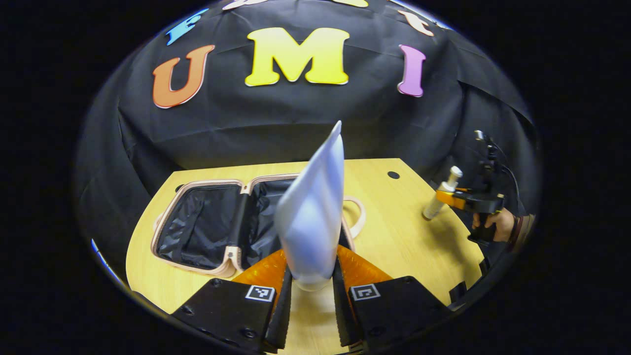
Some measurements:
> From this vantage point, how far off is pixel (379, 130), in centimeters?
57.1 centimeters
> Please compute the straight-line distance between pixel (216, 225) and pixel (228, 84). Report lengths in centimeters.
49.3 centimeters
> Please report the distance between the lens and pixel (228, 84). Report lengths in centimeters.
36.8 centimeters
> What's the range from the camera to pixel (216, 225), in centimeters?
30.6 centimeters
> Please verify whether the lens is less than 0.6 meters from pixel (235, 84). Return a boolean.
True
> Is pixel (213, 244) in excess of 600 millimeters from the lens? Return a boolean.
False
